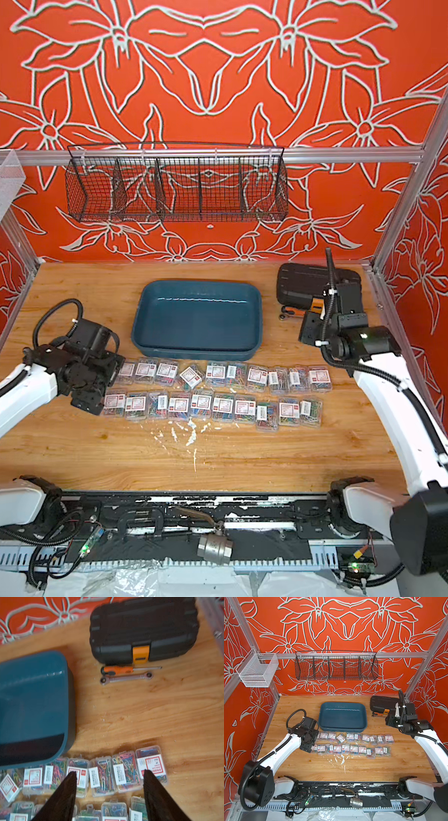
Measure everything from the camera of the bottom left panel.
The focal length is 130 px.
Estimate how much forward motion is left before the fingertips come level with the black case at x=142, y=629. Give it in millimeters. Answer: 261
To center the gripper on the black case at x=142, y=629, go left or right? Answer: right
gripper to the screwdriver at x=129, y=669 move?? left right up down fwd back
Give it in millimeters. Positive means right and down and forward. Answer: [45, -22, 266]
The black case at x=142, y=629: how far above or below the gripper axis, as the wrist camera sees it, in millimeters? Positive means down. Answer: -106
